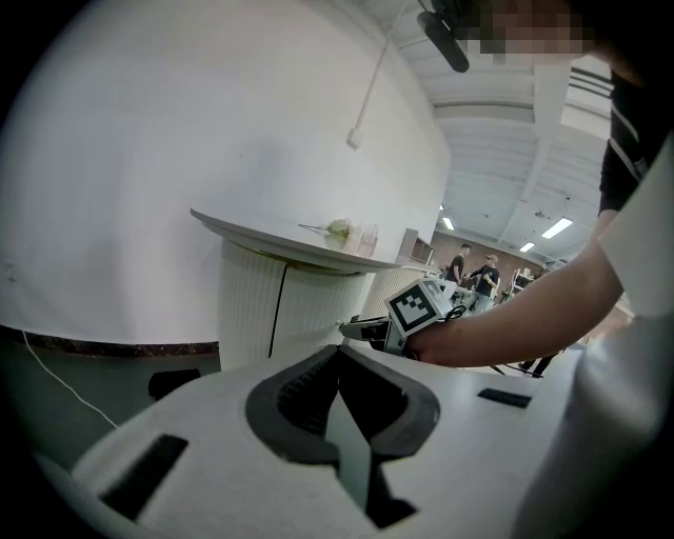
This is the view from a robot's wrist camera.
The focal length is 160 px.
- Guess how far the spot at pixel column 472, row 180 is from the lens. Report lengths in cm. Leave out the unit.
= 246.0
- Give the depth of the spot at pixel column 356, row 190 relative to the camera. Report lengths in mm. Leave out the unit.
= 984
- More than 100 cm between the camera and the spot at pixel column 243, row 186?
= No.
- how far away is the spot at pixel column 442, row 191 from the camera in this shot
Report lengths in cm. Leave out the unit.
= 213.9
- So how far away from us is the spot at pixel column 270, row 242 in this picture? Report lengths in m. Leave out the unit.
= 0.171
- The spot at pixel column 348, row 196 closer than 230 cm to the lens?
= Yes.
